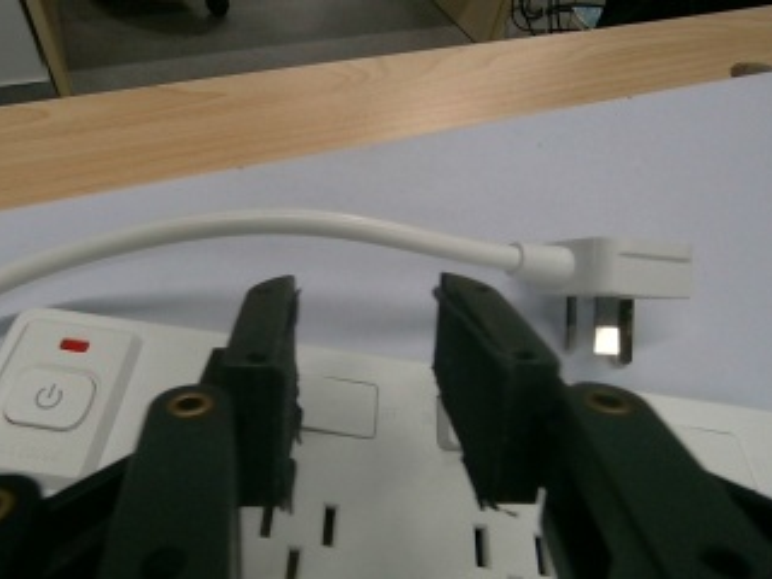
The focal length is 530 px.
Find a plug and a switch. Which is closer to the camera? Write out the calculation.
Plug: pixel (628, 271), depth ~ 14.5 cm
Switch: pixel (51, 392), depth ~ 11.7 cm
Depths: 11.7 < 14.5
Answer: switch
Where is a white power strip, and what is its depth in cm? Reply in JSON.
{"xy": [387, 519], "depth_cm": 10.9}
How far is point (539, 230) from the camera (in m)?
0.20
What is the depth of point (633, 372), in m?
0.17
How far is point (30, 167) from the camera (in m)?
0.23
